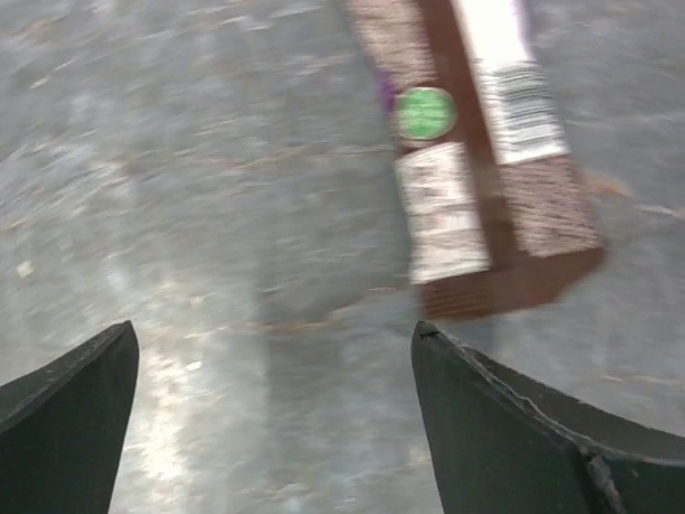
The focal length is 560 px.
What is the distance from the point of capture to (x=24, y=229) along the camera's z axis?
0.694 feet

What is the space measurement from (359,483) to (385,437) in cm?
1.9

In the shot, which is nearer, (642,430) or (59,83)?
(642,430)

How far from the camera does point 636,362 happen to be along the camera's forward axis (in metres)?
0.198

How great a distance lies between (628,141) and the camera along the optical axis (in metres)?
0.201

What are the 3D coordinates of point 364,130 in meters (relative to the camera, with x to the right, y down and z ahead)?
(0.007, -0.045, 0.206)

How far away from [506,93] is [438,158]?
29 mm

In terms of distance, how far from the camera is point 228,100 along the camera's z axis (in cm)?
20.9

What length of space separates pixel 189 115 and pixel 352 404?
12.4 cm

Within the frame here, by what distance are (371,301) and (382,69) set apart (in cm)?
7.9

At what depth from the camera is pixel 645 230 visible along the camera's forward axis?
20.0 centimetres

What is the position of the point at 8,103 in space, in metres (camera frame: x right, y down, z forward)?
(-0.135, -0.062, 0.214)

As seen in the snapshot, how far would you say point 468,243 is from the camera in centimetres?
18.6

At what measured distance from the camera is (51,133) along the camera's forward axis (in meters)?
0.213

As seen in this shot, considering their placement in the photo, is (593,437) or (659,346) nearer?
(593,437)

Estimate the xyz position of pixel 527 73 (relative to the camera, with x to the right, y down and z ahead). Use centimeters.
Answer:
(5.8, -5.8, 18.6)

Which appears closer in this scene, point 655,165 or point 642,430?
point 642,430

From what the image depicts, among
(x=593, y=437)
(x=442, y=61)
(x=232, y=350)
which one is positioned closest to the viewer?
(x=593, y=437)

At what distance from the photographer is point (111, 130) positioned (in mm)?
211

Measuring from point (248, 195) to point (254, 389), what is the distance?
7.2cm

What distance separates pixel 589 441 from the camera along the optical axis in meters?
0.075

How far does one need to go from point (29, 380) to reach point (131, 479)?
129 mm

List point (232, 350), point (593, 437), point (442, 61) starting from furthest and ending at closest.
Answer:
point (232, 350), point (442, 61), point (593, 437)
